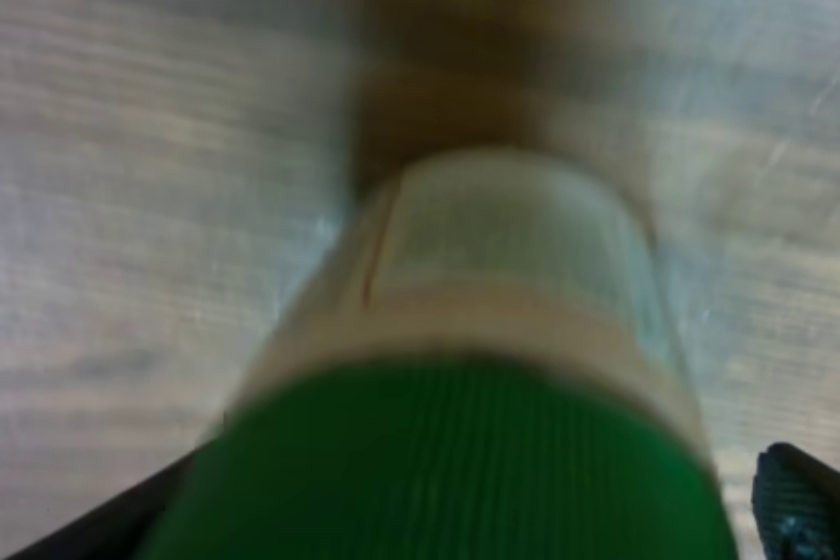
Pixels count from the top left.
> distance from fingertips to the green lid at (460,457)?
4.0 cm
